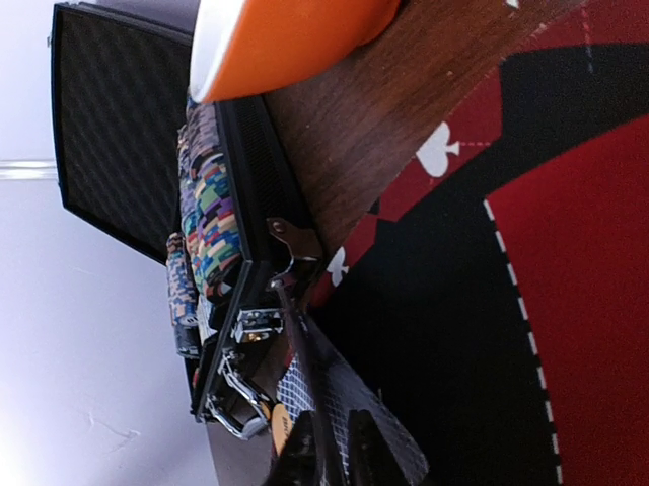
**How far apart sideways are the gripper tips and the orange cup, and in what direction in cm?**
Measured left/right from the fingertips, the orange cup sits 1.9 cm left.

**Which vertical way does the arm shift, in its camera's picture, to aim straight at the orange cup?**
In the wrist camera frame, the gripper points at the orange cup by going up.

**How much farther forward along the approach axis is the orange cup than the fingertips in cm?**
The forward offset of the orange cup from the gripper's fingertips along the gripper's pointing direction is 1.9 cm.

